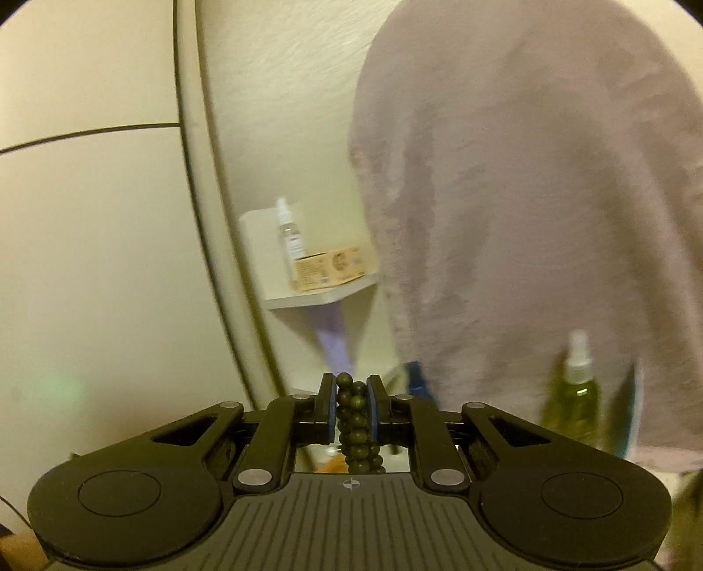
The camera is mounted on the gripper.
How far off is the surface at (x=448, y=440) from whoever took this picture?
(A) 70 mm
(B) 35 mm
A
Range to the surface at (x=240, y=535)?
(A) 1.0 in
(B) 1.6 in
B
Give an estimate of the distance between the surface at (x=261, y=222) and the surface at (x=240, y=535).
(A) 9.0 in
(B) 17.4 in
B
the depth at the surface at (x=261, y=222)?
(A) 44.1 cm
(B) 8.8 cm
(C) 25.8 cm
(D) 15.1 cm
A
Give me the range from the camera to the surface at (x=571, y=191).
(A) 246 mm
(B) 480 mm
A
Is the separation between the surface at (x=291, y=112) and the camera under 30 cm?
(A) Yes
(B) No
B
